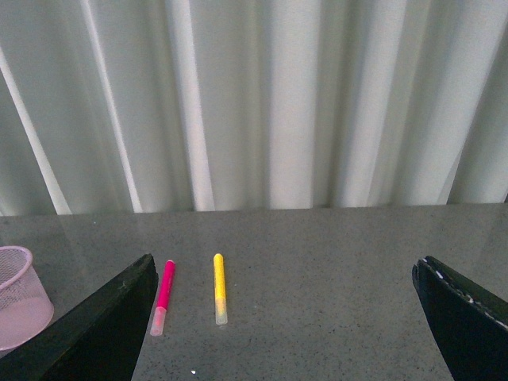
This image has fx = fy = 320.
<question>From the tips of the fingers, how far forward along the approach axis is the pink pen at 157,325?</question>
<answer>19.5 cm</answer>
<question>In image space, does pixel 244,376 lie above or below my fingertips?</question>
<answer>below</answer>
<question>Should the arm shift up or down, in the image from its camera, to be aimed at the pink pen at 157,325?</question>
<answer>down</answer>
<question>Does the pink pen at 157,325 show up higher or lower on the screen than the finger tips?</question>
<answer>lower</answer>
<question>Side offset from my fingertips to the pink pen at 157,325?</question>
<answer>13.6 cm left</answer>
